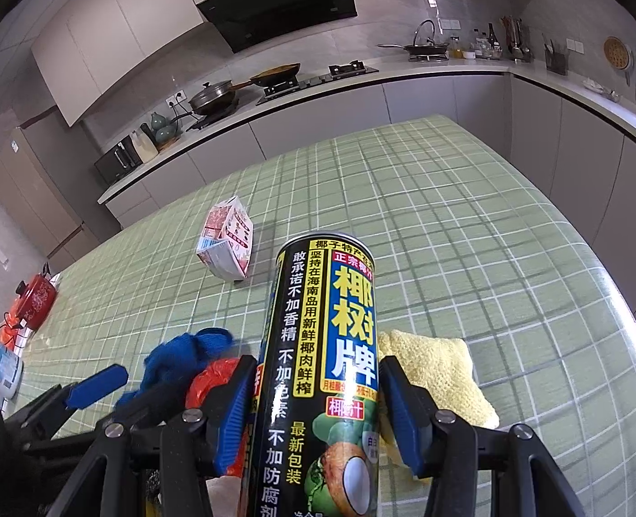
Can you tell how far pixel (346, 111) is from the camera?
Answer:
136.4cm
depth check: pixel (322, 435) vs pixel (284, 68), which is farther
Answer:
pixel (284, 68)
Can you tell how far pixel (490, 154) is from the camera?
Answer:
32.1cm
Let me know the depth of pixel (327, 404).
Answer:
7.7cm
